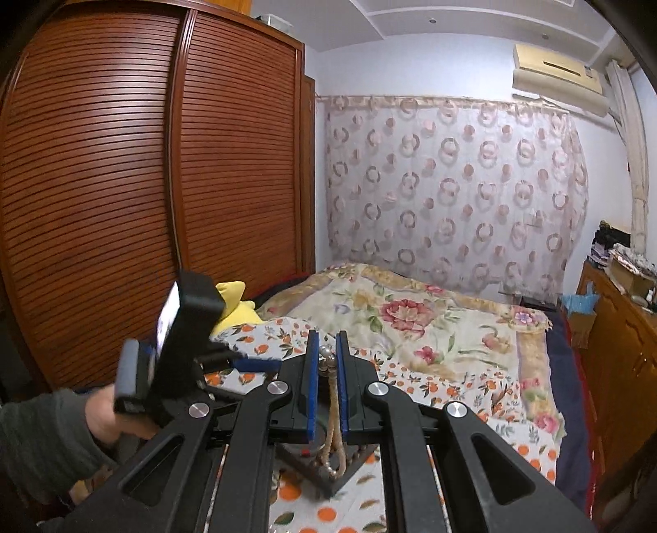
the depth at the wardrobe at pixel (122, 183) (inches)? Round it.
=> 23 in
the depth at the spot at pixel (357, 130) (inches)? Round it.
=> 76 in
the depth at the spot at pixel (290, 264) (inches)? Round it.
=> 55 in
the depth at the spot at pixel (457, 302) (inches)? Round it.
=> 47 in
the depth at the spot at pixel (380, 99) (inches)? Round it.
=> 68 in
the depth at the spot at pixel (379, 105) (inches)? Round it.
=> 69 in
